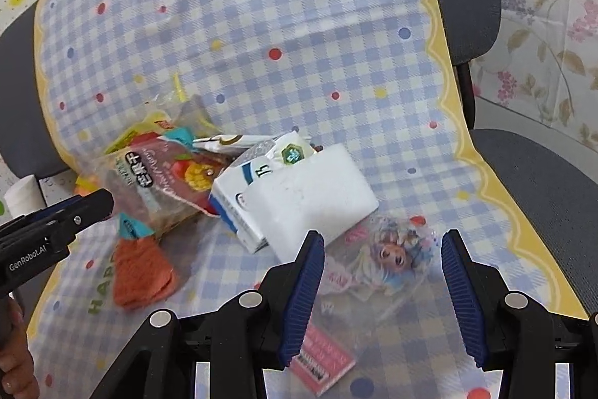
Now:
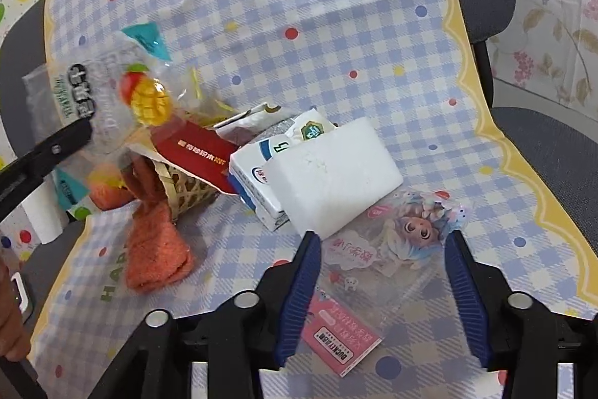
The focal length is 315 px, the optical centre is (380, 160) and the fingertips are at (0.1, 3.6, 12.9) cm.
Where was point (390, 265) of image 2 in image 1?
[365, 290]
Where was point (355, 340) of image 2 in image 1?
[331, 361]
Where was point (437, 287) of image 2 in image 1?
[410, 312]
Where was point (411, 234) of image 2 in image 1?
[385, 261]
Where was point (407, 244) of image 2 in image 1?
[381, 270]
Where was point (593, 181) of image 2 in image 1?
[569, 207]
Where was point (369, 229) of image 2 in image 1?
[345, 255]
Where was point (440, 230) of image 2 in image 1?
[413, 257]
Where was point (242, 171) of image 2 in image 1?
[225, 195]
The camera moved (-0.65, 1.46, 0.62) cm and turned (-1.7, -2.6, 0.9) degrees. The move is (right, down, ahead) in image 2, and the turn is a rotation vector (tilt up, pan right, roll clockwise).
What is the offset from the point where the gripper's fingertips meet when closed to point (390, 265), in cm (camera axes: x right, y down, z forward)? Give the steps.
Same point in image 1: (365, 290)
Lens distortion: too large to triangulate
Depth ≈ 21.5 cm
Right of the camera ≈ 0.7 cm
Down from the camera ≈ 7.4 cm
Offset = (right, down, depth) - fingertips = (0.7, 7.4, 21.5) - (0.1, 3.6, 12.9) = (0.6, 3.8, 8.6) cm
If I closed now, would that point be between the fingertips? no
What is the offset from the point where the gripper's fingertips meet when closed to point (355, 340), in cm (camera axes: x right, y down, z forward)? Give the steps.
Same point in image 1: (331, 361)
Lens distortion: too large to triangulate
Depth ≈ 17.2 cm
Right of the camera ≈ -1.6 cm
Down from the camera ≈ 11.1 cm
Offset = (right, down, depth) - fingertips = (-1.6, 11.1, 17.2) - (0.1, 3.6, 12.9) = (-1.7, 7.5, 4.3) cm
If I closed now, would that point be between the fingertips? no
